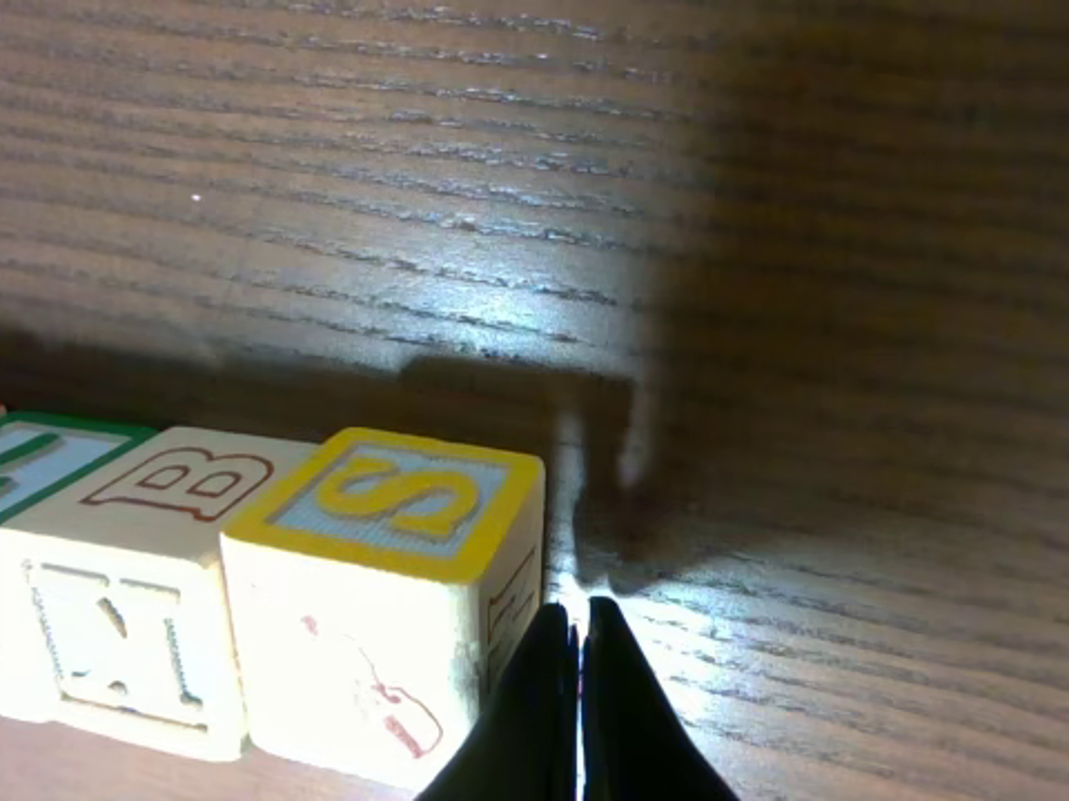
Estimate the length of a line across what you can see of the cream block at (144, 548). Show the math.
Real span ~ 4.0 cm
Edge pixels: (101, 733), (173, 430)
Span in pixels = sqrt((173 - 101)**2 + (733 - 430)**2) = 311 px
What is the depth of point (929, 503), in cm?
8.9
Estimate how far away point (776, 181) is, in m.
0.079
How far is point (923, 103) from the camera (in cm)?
7.3
